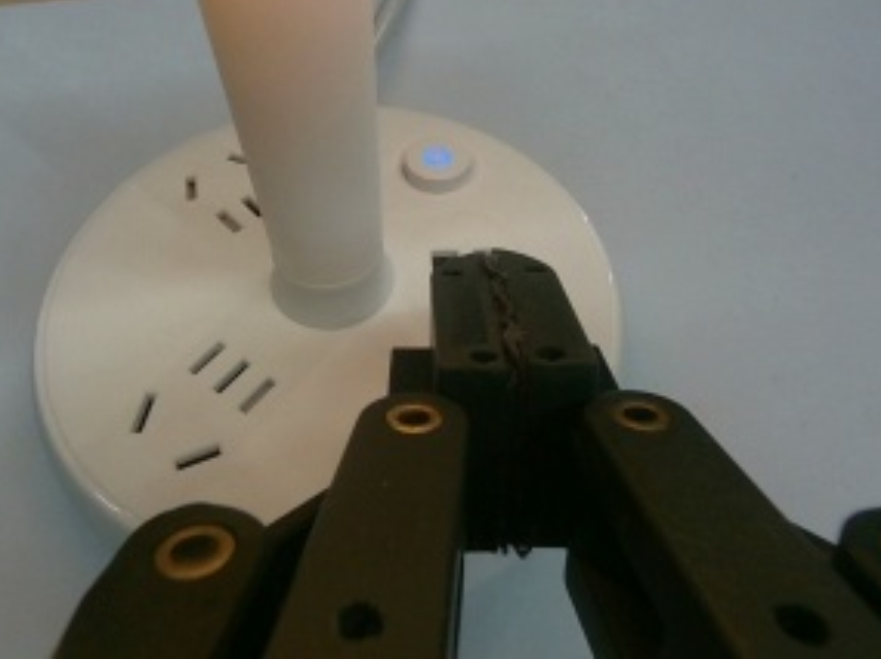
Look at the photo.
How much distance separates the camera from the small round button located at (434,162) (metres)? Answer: 0.152 m
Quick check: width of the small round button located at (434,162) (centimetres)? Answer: 1.5 cm
